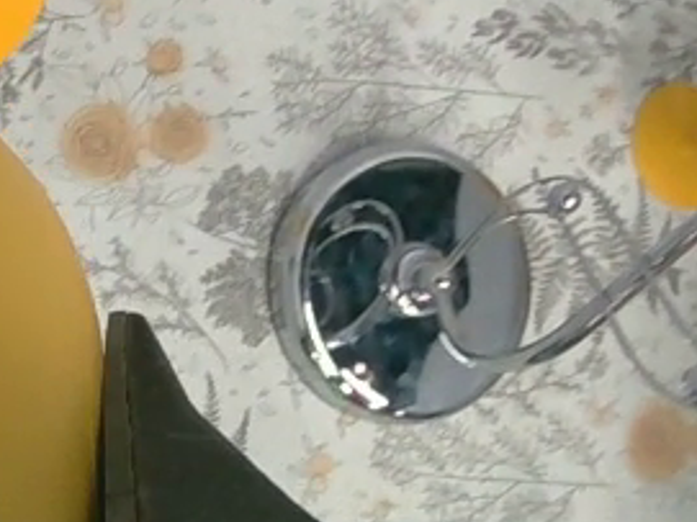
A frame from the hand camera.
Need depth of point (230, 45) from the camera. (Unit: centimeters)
56.1
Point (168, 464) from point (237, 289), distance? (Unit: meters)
0.472
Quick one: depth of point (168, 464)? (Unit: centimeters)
9.1
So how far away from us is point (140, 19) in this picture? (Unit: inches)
21.2
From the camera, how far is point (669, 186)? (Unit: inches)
27.1
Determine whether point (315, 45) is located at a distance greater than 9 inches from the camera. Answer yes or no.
yes
